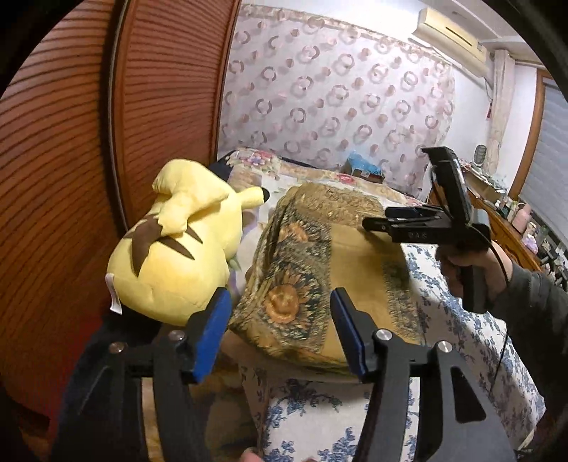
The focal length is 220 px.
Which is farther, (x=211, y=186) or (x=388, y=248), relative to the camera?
(x=211, y=186)

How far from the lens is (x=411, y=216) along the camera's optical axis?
287 mm

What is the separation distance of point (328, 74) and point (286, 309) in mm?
2016

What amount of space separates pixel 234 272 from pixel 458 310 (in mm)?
511

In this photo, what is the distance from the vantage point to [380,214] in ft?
1.017

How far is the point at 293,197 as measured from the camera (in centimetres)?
29.1

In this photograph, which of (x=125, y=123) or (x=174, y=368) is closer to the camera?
(x=174, y=368)

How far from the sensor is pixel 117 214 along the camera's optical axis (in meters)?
0.521

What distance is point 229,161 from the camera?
3.782ft

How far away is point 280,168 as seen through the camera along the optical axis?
4.068 ft

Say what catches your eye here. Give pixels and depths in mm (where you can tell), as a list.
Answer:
- sheet (458, 341)
- yellow plush toy (178, 245): 355 mm

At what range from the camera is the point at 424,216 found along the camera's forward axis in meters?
0.264

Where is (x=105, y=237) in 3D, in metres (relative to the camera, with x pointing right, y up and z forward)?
(-0.513, -0.004, 0.482)

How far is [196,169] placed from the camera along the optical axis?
0.435m

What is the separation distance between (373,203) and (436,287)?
0.179 metres

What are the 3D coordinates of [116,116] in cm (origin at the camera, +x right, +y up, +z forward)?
(-40.4, 29.1, 35.5)

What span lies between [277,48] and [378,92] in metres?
0.980

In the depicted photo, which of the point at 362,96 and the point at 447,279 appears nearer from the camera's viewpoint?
the point at 447,279
